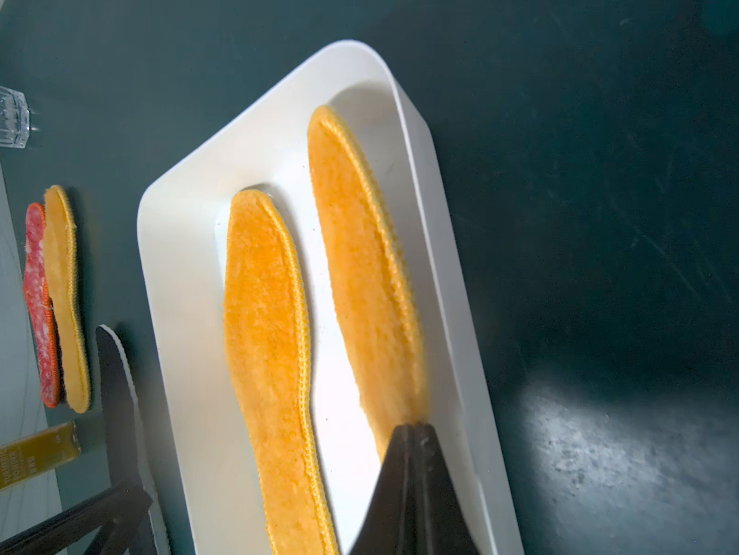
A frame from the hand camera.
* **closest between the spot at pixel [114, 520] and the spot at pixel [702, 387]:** The spot at pixel [702, 387]
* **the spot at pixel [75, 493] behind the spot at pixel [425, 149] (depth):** 31 centimeters
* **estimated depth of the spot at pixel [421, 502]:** 6 centimeters
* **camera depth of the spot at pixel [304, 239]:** 18 centimeters
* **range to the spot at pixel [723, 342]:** 9 centimeters
